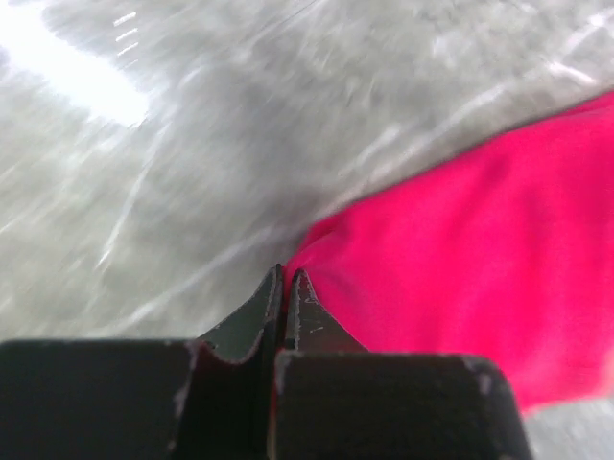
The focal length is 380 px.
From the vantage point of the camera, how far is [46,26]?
0.118 metres

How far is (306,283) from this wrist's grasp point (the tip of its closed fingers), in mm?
25

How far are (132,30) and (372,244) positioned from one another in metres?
0.129

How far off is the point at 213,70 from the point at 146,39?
0.077 ft

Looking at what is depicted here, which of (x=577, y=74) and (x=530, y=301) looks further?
(x=530, y=301)

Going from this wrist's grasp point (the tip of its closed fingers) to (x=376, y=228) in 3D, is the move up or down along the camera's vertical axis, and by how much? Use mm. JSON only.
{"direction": "up", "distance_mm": 20}

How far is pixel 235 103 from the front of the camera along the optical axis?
143 millimetres

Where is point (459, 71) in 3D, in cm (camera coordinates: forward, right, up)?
(15.5, 6.4, 6.7)

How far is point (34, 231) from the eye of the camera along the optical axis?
15.1 cm

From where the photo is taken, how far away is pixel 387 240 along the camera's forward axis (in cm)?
18.1

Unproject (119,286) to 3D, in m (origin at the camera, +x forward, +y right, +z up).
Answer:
(0.172, -0.086, -0.025)

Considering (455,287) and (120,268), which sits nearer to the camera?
(120,268)

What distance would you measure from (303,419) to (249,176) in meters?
0.137

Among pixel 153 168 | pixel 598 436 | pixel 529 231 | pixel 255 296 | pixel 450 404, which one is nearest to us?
pixel 450 404

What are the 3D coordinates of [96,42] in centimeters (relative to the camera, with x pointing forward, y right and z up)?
(12.3, -6.9, 6.3)

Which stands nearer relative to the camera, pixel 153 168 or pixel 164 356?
pixel 164 356

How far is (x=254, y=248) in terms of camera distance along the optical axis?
0.583 ft

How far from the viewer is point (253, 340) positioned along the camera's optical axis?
0.079 meters

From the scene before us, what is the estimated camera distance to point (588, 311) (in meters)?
0.211

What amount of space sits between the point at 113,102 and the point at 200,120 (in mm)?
30

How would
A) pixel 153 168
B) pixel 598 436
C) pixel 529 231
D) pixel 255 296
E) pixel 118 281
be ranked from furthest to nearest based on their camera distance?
pixel 598 436 → pixel 529 231 → pixel 118 281 → pixel 153 168 → pixel 255 296

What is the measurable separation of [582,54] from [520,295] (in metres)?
0.121

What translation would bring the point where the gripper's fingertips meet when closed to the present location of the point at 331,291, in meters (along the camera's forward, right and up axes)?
(0.035, 0.019, -0.011)

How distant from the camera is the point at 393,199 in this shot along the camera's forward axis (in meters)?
0.175

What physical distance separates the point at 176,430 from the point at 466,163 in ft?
0.568

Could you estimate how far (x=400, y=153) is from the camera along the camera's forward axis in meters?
0.169

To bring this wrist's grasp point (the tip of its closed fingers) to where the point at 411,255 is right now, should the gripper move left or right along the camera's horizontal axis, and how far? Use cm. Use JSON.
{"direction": "right", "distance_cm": 5.8}
